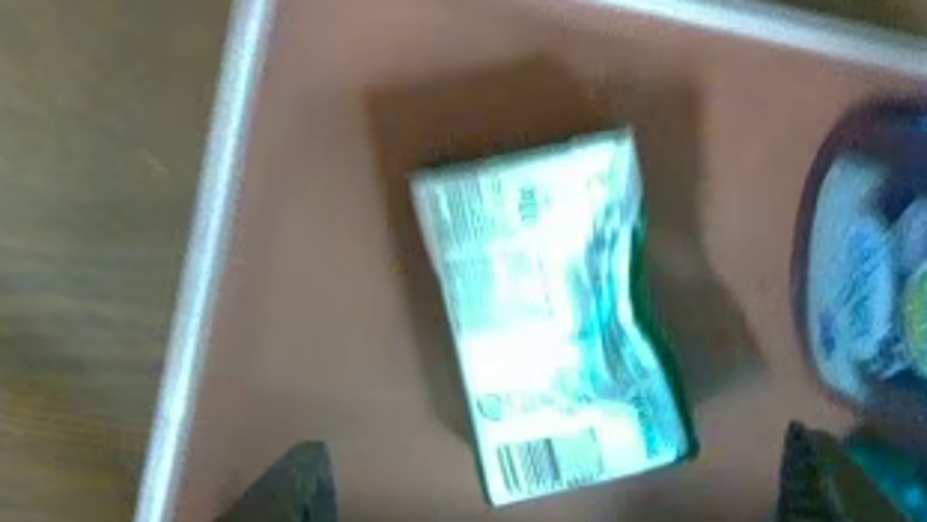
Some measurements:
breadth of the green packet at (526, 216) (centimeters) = 5
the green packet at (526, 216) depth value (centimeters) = 23
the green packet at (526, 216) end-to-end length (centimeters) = 9
